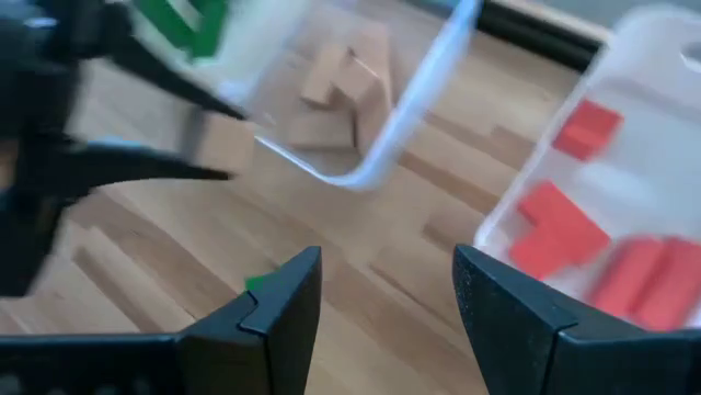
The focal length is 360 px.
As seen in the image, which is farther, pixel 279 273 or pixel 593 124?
pixel 593 124

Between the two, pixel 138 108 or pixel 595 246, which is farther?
pixel 138 108

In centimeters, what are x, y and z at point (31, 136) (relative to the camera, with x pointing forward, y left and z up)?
(15.6, 14.4, 2.7)

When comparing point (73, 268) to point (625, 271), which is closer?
point (625, 271)

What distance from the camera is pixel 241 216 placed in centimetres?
34.0

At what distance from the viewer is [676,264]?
0.22 metres

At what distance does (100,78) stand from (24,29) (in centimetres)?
33.0

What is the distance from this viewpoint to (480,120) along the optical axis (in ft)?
1.00

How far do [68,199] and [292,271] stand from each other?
0.489 feet

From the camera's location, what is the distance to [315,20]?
0.36m

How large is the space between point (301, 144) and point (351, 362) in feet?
0.63

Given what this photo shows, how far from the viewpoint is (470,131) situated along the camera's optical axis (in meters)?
0.30

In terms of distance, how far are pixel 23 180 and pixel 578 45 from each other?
0.37 m

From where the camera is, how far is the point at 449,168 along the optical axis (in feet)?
0.99

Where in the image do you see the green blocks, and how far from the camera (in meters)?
(180, 22), 0.371 meters

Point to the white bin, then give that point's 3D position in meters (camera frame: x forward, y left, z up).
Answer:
(646, 44), at (0.230, -0.190, 0.100)

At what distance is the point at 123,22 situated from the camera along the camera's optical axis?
6.22 inches

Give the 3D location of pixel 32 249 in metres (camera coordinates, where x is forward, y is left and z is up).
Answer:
(0.160, 0.148, -0.023)

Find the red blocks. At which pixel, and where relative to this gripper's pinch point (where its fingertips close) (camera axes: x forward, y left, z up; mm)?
[570,224], offset (142, -142, 0)

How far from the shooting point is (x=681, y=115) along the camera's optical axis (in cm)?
26.1
